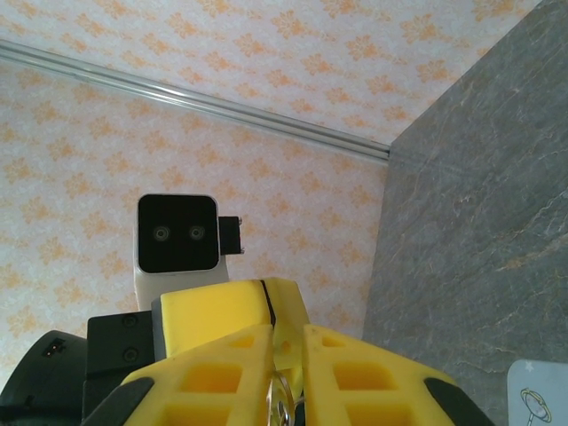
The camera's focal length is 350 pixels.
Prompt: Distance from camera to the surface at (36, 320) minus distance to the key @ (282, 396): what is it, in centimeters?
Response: 56.3 centimetres.

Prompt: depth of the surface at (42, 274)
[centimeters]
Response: 69.5 centimetres.

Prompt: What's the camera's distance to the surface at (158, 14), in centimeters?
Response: 59.1 centimetres.

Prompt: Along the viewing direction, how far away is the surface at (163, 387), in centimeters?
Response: 6.2 centimetres.

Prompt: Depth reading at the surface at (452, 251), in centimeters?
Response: 45.3 centimetres.

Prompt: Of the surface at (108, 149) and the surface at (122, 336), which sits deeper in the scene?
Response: The surface at (108, 149).

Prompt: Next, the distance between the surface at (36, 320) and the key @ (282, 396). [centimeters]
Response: 76.4 centimetres.

